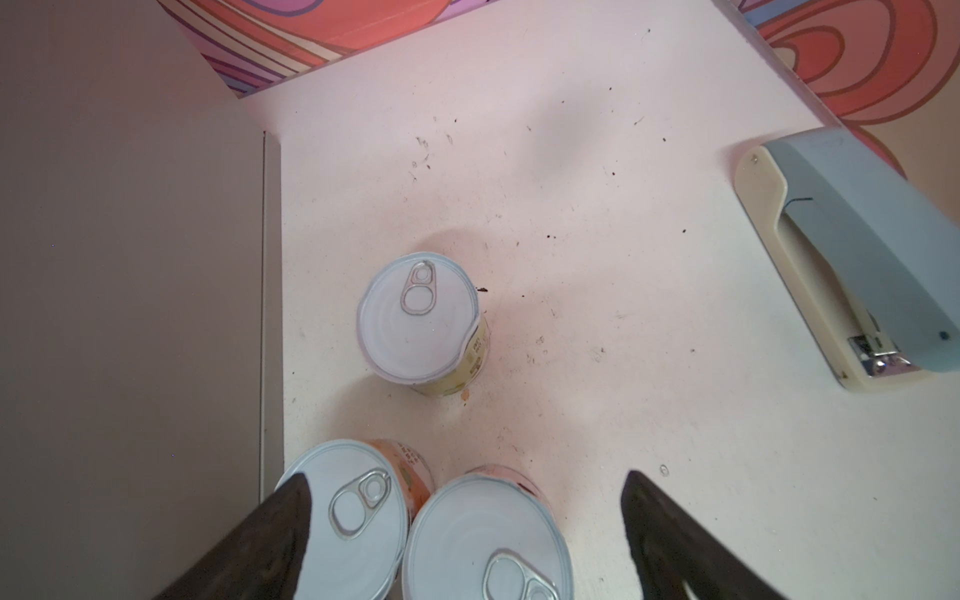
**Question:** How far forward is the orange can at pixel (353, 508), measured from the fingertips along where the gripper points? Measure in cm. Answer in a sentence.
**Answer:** In the pointing direction, the distance still to close between the jaws and the orange can at pixel (353, 508) is 4.3 cm.

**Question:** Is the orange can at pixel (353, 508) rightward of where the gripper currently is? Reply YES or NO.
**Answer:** NO

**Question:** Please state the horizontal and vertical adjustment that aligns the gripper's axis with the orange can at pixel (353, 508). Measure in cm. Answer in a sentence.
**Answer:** The in-plane displacement from the gripper axis to the orange can at pixel (353, 508) amounts to 5.1 cm to the left and 7.3 cm down.

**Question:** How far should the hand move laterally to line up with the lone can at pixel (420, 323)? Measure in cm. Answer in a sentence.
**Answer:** The arm's lateral step to align the jaws with the lone can at pixel (420, 323) is 2.1 cm to the left.

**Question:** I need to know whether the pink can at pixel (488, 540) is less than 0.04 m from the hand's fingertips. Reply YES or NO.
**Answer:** NO

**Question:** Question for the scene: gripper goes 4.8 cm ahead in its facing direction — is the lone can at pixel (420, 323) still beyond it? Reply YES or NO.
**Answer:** YES

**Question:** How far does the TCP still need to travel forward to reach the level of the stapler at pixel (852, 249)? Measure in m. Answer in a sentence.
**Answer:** Measured along the approach axis, the fingertips are short of the stapler at pixel (852, 249) by 0.109 m.

